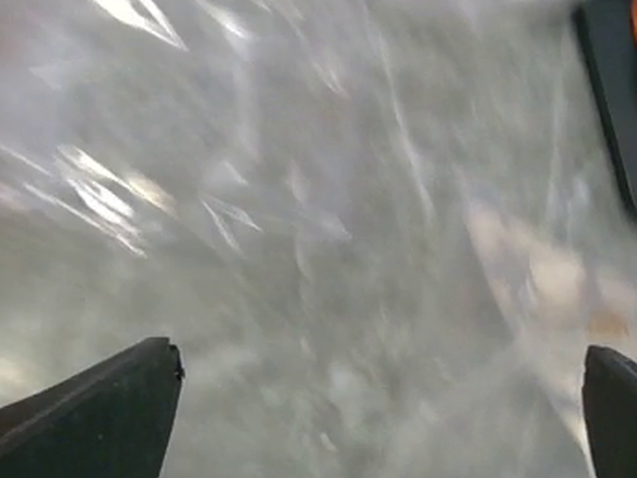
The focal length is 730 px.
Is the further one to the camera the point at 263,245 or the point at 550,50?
the point at 550,50

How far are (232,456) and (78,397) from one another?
0.323 m

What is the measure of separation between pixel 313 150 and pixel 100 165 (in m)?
0.132

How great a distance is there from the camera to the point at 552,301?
0.517m

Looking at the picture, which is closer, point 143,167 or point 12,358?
point 12,358

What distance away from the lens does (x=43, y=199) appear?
16.67 inches

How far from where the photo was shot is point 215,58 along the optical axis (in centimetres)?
48.0

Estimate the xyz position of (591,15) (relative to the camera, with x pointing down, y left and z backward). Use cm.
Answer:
(-18.9, -23.1, -59.8)

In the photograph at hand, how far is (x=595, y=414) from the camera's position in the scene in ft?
0.436

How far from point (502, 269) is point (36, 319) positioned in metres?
0.301

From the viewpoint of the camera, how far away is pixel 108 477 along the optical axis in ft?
0.390

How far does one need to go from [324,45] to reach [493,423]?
28.3cm

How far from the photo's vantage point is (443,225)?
504 millimetres

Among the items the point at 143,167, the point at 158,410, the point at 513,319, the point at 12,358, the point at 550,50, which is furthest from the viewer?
the point at 550,50

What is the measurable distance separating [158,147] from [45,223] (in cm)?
7.8

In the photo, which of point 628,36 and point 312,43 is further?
point 628,36

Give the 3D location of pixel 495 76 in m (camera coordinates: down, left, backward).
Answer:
(-0.125, -0.136, -0.552)

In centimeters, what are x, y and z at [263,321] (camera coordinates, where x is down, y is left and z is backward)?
(5.0, 3.2, -44.5)

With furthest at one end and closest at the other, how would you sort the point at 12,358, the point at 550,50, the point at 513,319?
1. the point at 550,50
2. the point at 513,319
3. the point at 12,358

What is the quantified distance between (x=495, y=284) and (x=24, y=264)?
0.979 feet

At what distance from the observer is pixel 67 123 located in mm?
438

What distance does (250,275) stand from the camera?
450 millimetres

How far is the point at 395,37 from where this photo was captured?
52.9 centimetres
